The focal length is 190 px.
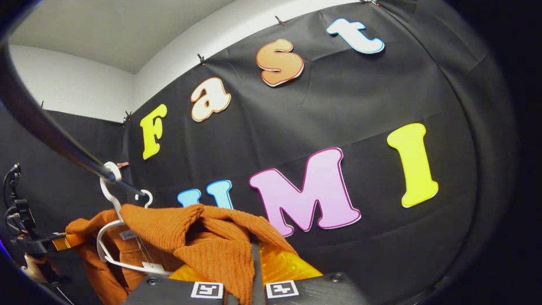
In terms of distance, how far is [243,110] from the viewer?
0.698 meters

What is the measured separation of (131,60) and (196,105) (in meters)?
1.929

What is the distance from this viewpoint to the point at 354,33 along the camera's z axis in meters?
0.557

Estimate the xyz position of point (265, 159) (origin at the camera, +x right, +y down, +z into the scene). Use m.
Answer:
(-0.017, 0.026, 0.635)

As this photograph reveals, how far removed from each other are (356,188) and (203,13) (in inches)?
88.88

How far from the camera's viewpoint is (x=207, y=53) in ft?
4.122

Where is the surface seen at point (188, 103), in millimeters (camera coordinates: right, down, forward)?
(-403, -277, 817)

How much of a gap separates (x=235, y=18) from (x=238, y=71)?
1.107 metres

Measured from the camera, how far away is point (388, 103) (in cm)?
49.4

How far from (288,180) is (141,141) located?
35.81 inches

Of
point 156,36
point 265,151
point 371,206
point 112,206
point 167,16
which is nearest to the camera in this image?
point 371,206

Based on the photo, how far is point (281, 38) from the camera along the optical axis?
68.8cm

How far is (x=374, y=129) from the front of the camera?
19.89 inches

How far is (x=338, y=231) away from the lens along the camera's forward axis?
0.507m

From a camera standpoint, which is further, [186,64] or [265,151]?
[186,64]

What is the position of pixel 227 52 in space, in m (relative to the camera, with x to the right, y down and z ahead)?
(-0.204, -0.582, 0.794)

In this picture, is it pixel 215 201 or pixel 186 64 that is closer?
pixel 215 201

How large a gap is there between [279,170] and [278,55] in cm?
53.4

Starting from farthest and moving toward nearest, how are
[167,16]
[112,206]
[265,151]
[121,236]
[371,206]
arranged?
1. [167,16]
2. [112,206]
3. [265,151]
4. [371,206]
5. [121,236]

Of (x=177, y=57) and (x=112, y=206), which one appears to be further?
(x=177, y=57)

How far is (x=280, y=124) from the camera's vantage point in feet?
2.076

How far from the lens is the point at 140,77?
164.8 cm

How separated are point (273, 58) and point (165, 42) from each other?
187.1 cm
